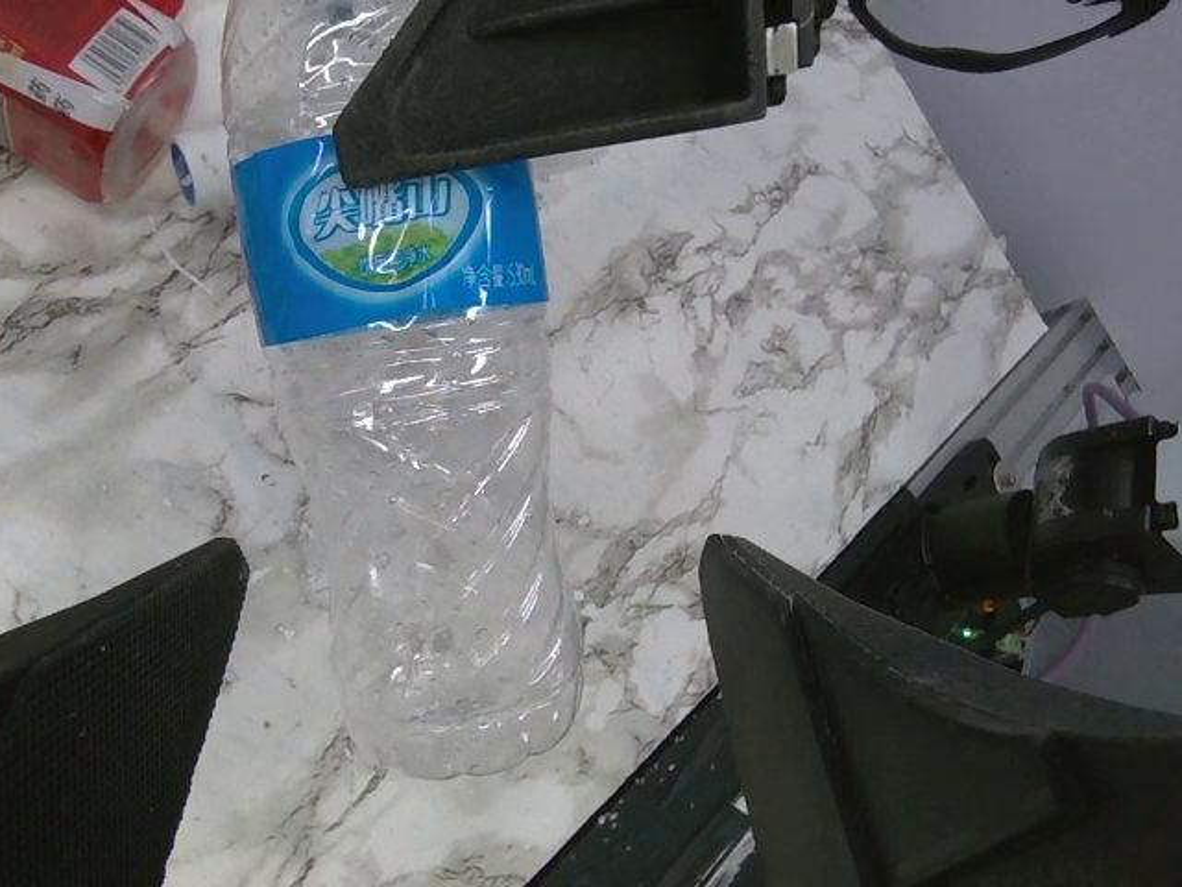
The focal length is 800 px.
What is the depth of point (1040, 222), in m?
0.646
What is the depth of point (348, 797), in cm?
32.2
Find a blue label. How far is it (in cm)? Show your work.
Pixel: (385, 254)
Endpoints: (245, 248), (534, 206)
Size in the image = sqrt((534 - 245)^2 + (248 - 206)^2) = 292 px
Physical size: about 6.2 cm
Depth = focal length * physical size / size in the image = 800 * 6.2 / 292 = 17.0 cm
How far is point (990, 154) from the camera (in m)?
0.636
